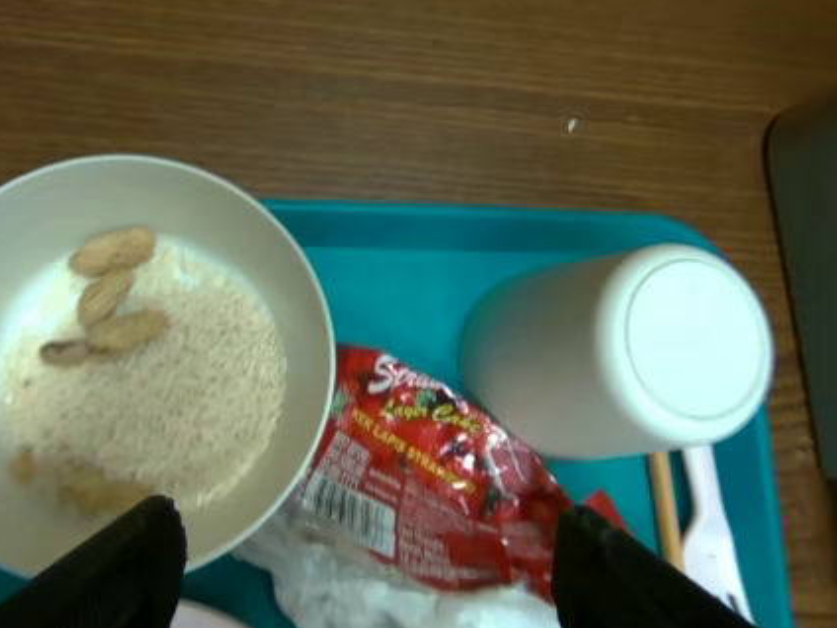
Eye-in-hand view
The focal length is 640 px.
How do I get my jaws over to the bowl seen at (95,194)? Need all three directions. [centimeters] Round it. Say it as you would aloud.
eight centimetres left, two centimetres up, twelve centimetres forward
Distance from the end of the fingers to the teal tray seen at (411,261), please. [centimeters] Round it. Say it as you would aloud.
seventeen centimetres
